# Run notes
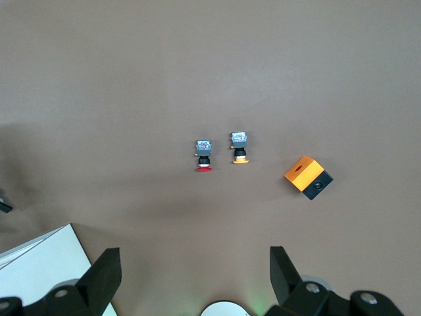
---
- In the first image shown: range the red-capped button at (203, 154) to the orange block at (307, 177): 248 millimetres
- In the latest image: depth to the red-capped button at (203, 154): 623 millimetres
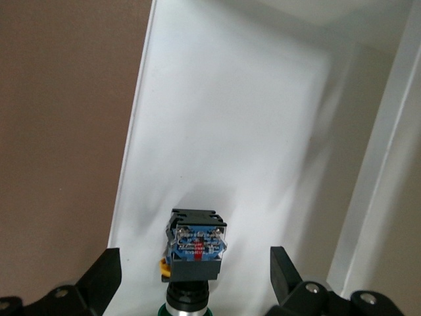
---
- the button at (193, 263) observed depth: 171 millimetres
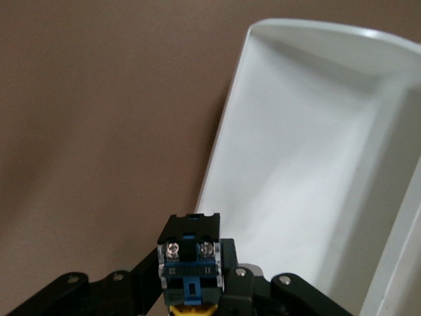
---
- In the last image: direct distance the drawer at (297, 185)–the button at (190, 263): 151 millimetres
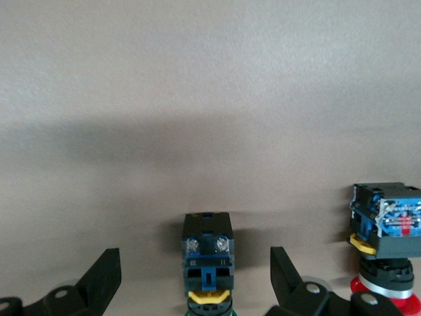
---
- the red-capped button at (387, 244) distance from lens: 144 millimetres
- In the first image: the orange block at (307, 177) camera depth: 575 millimetres
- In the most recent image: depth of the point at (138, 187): 165 millimetres
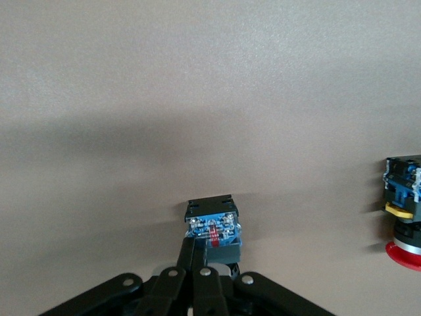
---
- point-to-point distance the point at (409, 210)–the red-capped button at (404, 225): 16 millimetres
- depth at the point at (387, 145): 182 millimetres
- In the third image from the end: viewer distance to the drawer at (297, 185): 233 millimetres
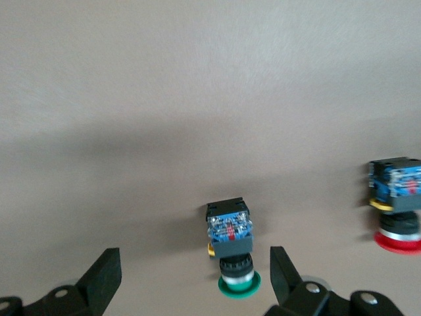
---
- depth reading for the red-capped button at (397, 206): 202 millimetres
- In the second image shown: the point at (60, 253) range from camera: 247 millimetres
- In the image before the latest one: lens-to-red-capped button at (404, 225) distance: 177 millimetres
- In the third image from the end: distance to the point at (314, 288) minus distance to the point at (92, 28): -42 millimetres
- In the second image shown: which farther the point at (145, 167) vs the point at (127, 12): The point at (127, 12)
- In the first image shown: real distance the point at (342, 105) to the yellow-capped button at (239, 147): 275 millimetres
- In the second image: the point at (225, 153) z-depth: 188 millimetres
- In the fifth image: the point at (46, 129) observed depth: 170 millimetres
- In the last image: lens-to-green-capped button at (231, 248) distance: 203 millimetres
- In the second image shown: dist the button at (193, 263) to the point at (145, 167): 72 millimetres
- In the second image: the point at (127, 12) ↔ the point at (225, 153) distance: 152 millimetres
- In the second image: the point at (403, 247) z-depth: 176 millimetres
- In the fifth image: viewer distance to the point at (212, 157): 180 millimetres
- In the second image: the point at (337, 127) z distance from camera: 204 millimetres
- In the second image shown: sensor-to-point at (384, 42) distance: 189 millimetres
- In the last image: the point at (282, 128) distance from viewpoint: 213 millimetres
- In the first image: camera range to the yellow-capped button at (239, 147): 618 millimetres
